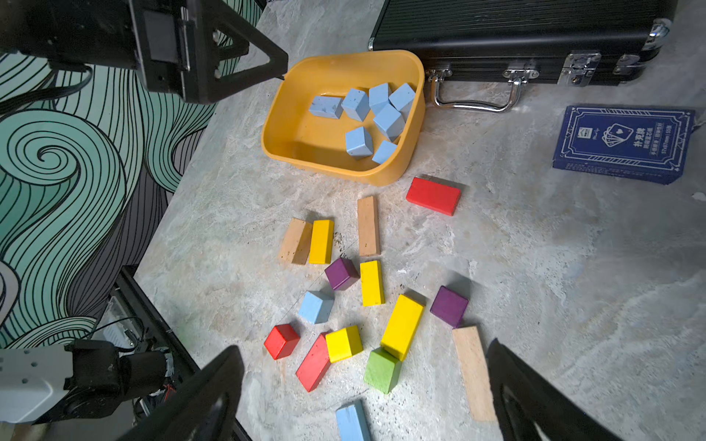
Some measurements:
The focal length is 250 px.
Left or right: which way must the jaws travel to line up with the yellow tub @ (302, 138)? left
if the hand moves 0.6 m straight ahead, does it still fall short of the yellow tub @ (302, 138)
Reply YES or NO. NO
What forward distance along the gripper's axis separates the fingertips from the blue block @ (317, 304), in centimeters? approximately 17.5 cm
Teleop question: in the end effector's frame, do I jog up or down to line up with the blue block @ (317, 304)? down
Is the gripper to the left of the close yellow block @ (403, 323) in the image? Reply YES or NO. YES
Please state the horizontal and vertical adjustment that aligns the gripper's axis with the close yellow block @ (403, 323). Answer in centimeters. right by 4.9 cm and down by 13.9 cm
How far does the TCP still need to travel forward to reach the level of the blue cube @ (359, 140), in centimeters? approximately 29.6 cm
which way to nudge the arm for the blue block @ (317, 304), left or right left
